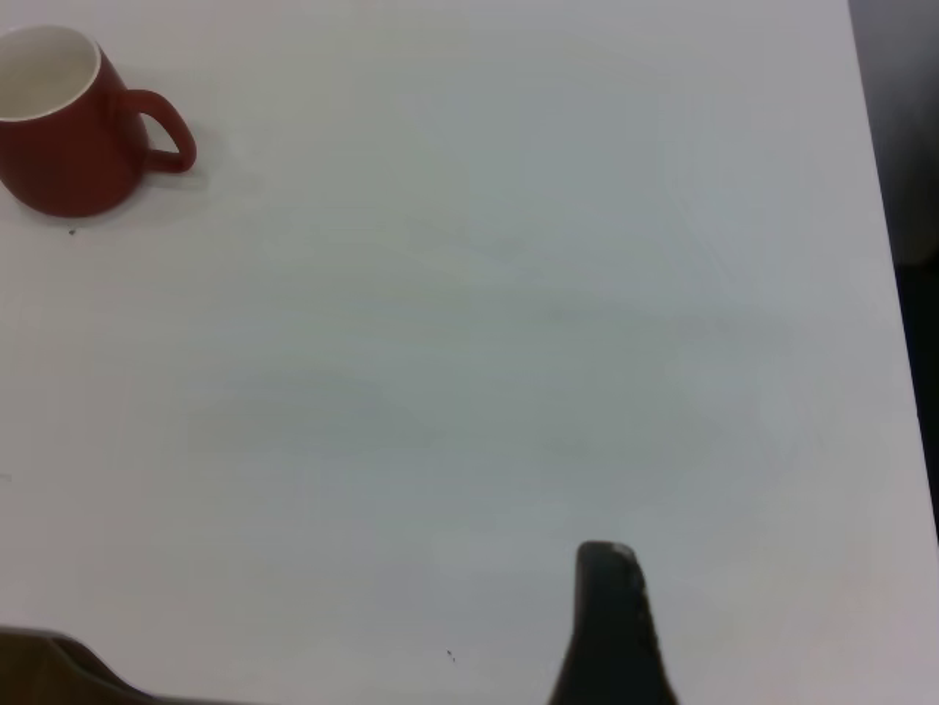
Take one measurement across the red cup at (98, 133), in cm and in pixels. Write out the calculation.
Real span ≈ 10.6 cm
Edges: (98, 44), (98, 212)
Apparent span = 212 - 44 = 168 px
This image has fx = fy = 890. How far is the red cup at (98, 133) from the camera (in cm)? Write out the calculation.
Depth = focal length · real span / apparent span = 890 · 10.6 / 168 = 56.2 cm
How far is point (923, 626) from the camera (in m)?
0.46
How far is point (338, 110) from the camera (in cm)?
62.5
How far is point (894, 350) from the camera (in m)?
0.54
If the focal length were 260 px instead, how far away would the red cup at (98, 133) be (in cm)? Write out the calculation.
Depth = focal length · real span / apparent span = 260 · 10.6 / 168 = 16.4 cm
